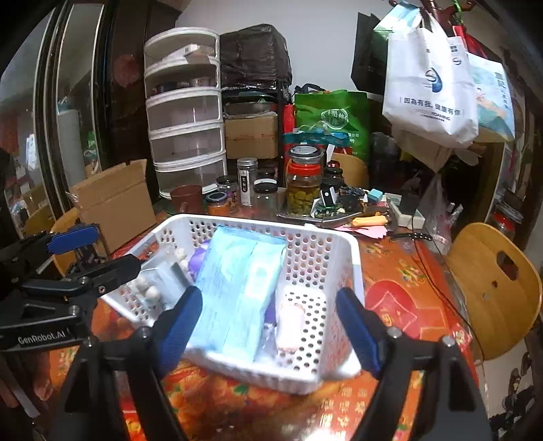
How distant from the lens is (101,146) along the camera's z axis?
0.68 m

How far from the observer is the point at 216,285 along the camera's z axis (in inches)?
8.45

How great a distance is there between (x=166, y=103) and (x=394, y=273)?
27.44 inches

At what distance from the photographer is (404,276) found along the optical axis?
1.189ft

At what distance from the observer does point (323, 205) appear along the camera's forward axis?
1.743 ft

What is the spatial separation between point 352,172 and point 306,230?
0.68 meters

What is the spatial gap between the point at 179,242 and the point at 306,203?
33.4 centimetres

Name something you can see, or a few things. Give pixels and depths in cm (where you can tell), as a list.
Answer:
- clear bag (160, 275)
- blue pack (238, 292): 20.8 cm

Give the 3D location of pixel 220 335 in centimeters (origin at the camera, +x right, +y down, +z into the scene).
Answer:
(-5.0, 10.4, 18.9)

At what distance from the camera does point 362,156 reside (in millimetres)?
895

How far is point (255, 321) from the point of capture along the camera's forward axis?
19.4cm

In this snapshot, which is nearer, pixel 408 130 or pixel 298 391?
pixel 298 391

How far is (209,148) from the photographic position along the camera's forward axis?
0.56 metres

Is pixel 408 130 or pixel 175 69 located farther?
pixel 408 130

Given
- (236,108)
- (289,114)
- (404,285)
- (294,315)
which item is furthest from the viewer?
(289,114)

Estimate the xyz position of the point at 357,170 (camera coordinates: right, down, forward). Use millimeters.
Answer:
(386, -272, 833)

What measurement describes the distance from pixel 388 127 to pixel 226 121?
84.7 centimetres

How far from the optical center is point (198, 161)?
542 mm
